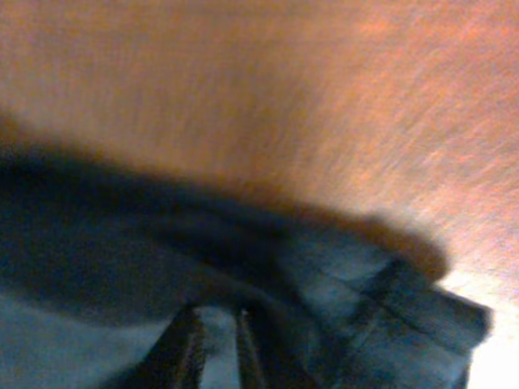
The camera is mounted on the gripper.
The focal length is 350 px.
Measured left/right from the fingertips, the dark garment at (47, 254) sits 60 millimeters to the left.
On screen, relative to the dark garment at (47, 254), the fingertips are lower.
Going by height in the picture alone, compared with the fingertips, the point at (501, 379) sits lower.
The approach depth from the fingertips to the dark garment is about 29 millimeters.
